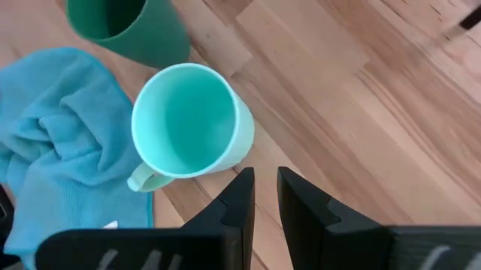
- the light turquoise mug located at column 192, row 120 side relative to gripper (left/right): Left.
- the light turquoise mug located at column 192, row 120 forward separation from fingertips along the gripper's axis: 16 centimeters.
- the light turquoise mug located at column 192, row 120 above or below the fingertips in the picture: Above.
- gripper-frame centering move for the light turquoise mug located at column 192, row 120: Left 7 centimeters, down 2 centimeters.
